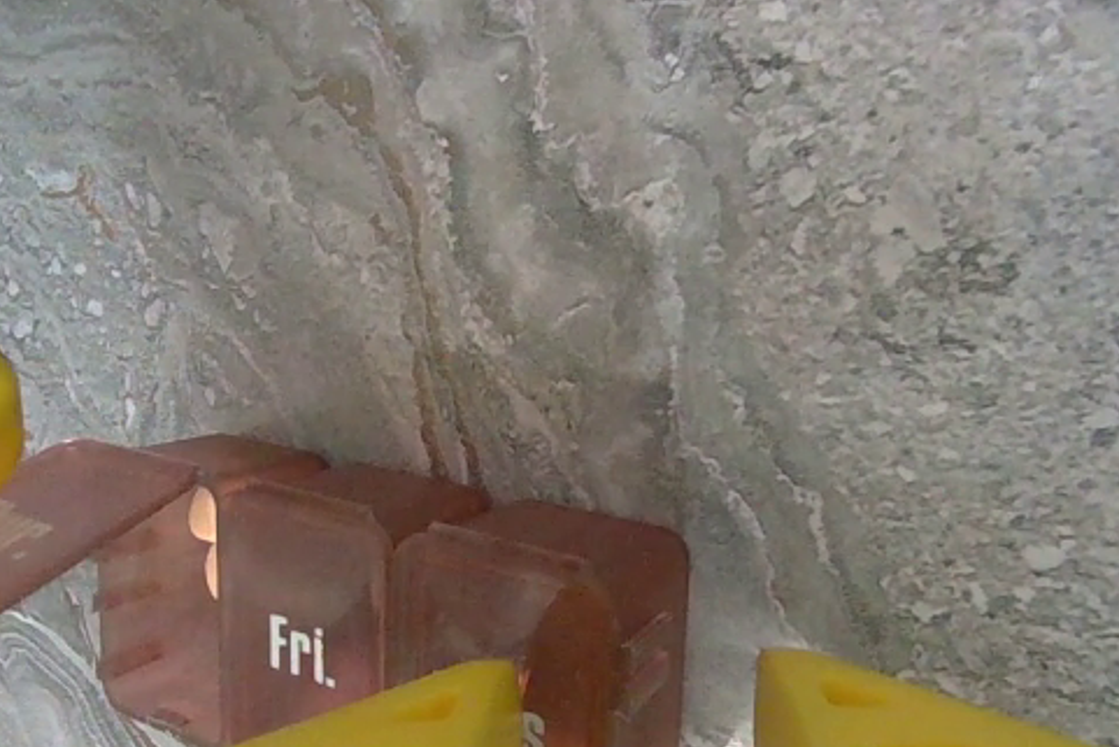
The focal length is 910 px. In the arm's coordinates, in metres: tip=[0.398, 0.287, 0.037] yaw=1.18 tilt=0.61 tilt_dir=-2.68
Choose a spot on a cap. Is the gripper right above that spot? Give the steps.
Cap: pixel (566, 592)
Spot straight below the gripper: (639, 698)
Offset right in the picture ≈ -0.006 m
Offset up in the picture ≈ 0.013 m
Picture right, in the arm's axes = (cos(yaw), sin(yaw)) = (cos(1.18), sin(1.18)) = (0.381, 0.925)
Picture up, in the arm's axes = (-sin(yaw), cos(yaw)) = (-0.925, 0.381)
Move = offset right · picture right + offset up · picture up = -0.006 · (0.381, 0.925) + 0.013 · (-0.925, 0.381) = (-0.014, -0.001) m
New position = tip + move = (0.398, 0.287) + (-0.014, -0.001) = (0.384, 0.286) m
Distance to move = √((-0.014)² + (-0.001)²) = 0.014 m
Lined up (within 0.02 m)? 0.014 < 0.02, so yes
